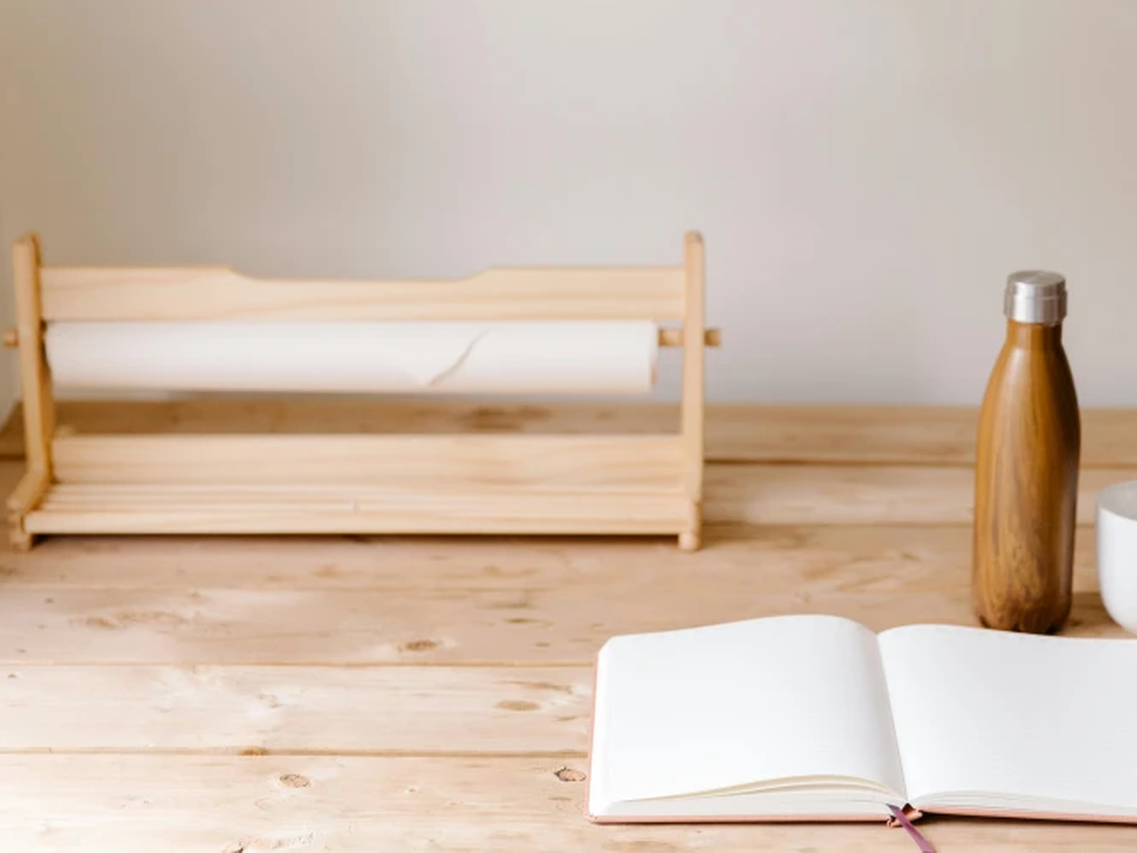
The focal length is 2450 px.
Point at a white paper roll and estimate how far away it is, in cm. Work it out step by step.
Position in the image: (354, 358)
Endpoints: (47, 352), (657, 352)
Span in the image = 657 - 47 = 610 px
Actual span ≈ 42.8 cm
Distance from the camera = focal length · actual span / span in the image = 2450 · 42.8 / 610 = 171.9 cm
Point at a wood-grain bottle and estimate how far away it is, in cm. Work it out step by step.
Position in the image: (1026, 469)
Endpoints: (1019, 629), (1036, 270)
Span in the image = √((1036 - 1019)² + (629 - 270)²) = 359 px
Actual span ≈ 23.1 cm
Distance from the camera = focal length · actual span / span in the image = 2450 · 23.1 / 359 = 157.6 cm
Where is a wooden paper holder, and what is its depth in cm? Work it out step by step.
Position in the image: (358, 458)
Endpoints: (24, 417), (701, 417)
Span in the image = 701 - 24 = 677 px
Actual span ≈ 47.9 cm
Distance from the camera = focal length · actual span / span in the image = 2450 · 47.9 / 677 = 173.3 cm
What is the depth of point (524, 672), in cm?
155.2
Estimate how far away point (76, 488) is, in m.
1.748
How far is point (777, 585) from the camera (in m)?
1.662
